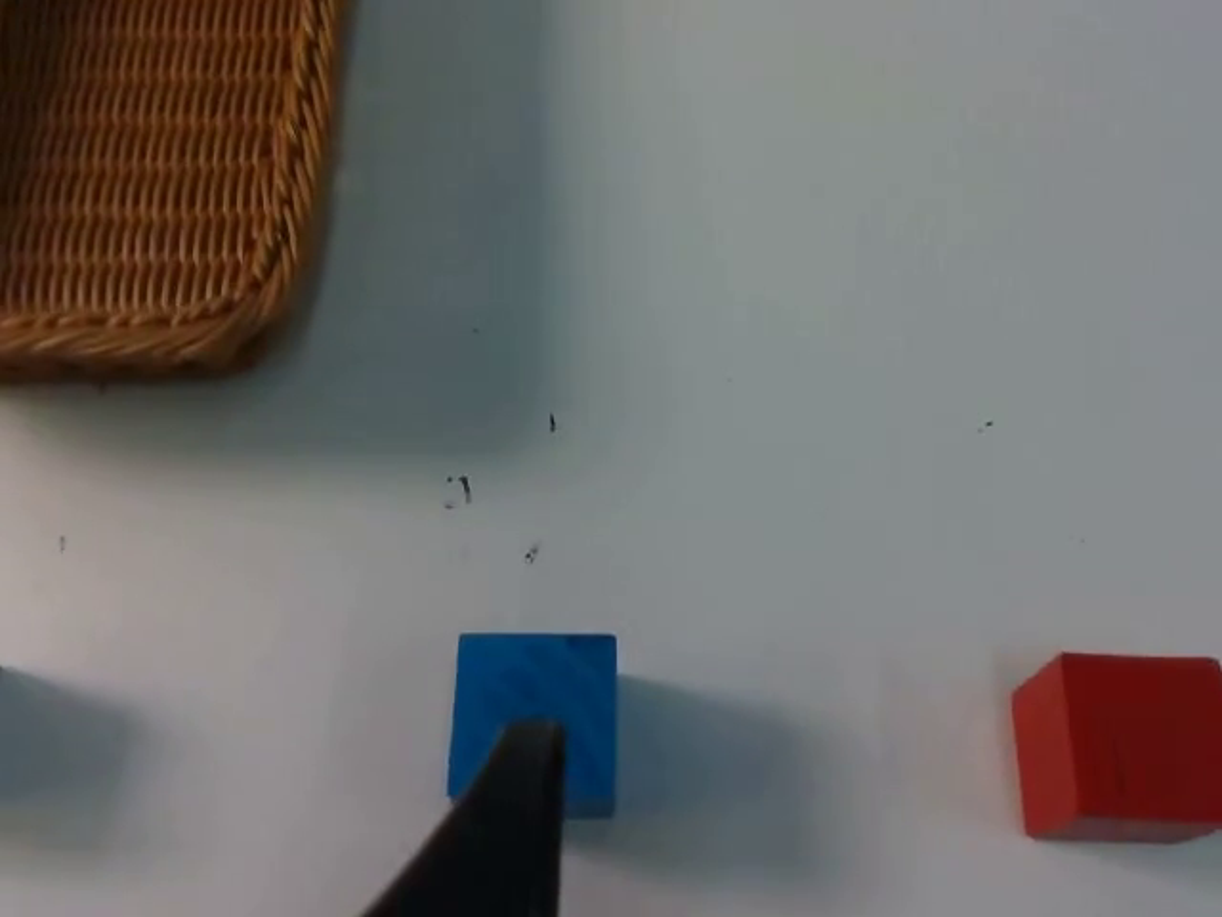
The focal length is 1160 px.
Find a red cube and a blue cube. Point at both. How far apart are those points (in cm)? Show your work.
Red cube: at (1117, 747), depth ≈ 34.0 cm
Blue cube: at (556, 698), depth ≈ 35.0 cm
Offset in the image plane ≈ 16.3 cm
Depth offset = 35.0 - 34.0 = 1.0 cm
Distance = √(offset in the image plane² + depth offset²) = √(16.3² + 1.0²) = 16.3 cm
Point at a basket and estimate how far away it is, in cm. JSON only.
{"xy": [155, 172], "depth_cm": 48.8}
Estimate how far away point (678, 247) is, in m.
0.48
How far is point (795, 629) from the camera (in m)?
0.41
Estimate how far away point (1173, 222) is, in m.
0.48
